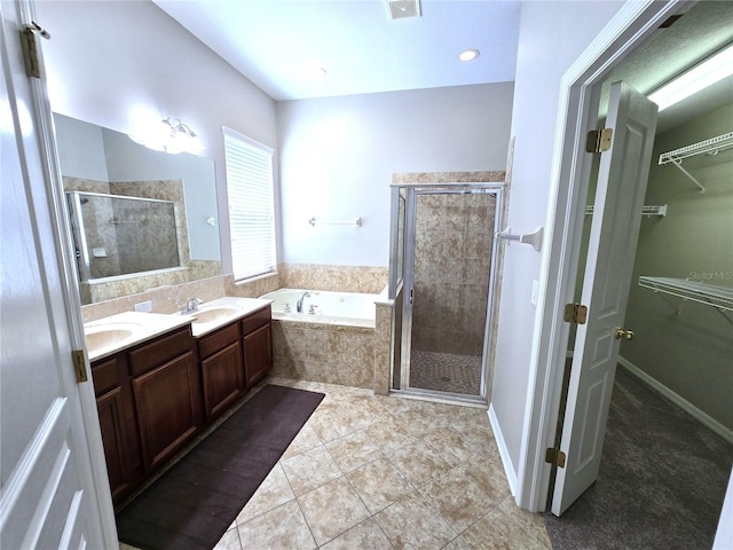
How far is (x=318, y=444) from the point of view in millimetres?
2008

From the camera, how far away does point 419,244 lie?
315 cm

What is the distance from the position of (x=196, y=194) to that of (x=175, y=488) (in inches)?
87.1

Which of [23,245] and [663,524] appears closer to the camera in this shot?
[23,245]

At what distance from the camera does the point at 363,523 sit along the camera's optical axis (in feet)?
4.83

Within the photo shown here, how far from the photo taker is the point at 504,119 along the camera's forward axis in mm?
3070

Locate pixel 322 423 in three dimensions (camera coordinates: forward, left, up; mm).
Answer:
(2211, 346, -1165)

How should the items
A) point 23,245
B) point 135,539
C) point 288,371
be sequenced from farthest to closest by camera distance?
point 288,371 → point 135,539 → point 23,245

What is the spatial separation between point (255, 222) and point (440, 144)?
2.35 metres

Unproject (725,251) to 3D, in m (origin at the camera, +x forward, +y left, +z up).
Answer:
(2.06, -2.62, 0.17)

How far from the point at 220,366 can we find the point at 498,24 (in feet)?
11.1

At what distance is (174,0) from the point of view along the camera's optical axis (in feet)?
6.52

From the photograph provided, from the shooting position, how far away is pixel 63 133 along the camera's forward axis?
164cm

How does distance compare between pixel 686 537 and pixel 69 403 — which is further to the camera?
pixel 686 537

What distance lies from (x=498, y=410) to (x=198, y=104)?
3.55 m

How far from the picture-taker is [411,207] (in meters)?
2.44

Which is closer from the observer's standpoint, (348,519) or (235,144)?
(348,519)

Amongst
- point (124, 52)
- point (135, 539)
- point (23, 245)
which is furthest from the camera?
point (124, 52)

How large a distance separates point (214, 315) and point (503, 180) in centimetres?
324

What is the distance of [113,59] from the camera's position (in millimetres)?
1838

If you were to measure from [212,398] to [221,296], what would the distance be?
3.45 ft

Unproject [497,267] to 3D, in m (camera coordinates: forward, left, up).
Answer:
(2.40, -1.12, 0.06)

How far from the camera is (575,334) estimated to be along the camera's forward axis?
1.39m
